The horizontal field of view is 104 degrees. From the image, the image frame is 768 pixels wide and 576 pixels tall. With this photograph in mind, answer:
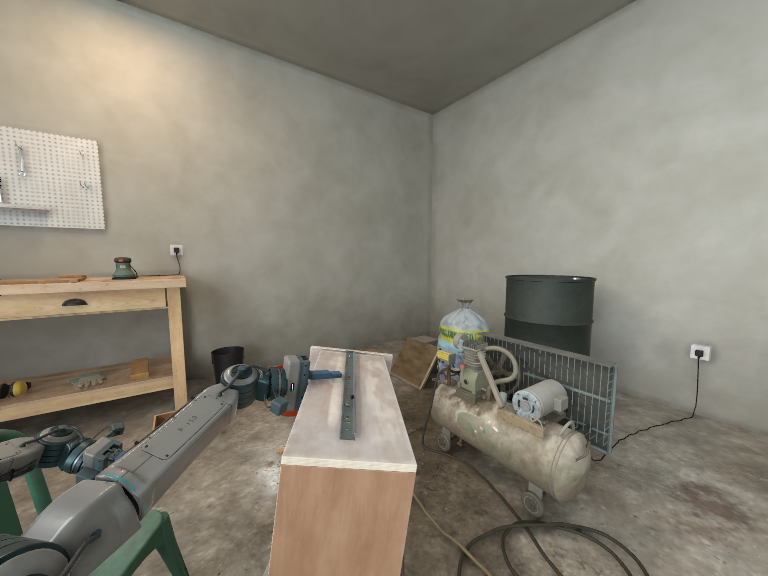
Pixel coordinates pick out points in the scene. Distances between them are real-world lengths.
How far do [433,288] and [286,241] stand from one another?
1949 mm

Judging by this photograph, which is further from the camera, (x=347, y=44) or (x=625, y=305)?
(x=347, y=44)

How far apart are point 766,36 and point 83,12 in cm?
414.3

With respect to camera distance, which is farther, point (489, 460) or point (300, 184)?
point (300, 184)

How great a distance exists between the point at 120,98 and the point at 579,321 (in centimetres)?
351.0

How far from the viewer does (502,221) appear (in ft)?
9.999

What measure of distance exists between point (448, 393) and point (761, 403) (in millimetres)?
1855

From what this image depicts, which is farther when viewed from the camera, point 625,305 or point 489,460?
point 625,305

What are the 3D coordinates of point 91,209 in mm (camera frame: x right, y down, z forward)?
(-2028, -544, 2088)

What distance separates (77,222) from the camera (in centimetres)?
205.4

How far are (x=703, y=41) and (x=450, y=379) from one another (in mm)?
2574

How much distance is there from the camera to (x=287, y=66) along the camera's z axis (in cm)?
275.7

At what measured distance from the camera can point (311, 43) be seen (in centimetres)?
251.4

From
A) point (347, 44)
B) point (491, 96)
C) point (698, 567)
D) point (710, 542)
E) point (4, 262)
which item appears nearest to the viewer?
point (698, 567)

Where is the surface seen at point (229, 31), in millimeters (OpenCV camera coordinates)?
(-1222, -2028, 2381)

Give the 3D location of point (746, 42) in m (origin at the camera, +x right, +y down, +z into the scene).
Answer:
(2.059, -1.394, 1.710)

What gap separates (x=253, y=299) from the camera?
2.752 meters

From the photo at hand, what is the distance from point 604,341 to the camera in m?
2.368

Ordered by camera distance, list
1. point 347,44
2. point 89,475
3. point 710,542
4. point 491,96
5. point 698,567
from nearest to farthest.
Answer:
point 89,475 → point 698,567 → point 710,542 → point 347,44 → point 491,96

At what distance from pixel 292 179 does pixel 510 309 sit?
225.0cm

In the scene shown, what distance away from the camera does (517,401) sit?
1266mm

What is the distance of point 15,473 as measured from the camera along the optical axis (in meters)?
0.604

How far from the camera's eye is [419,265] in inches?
151.22
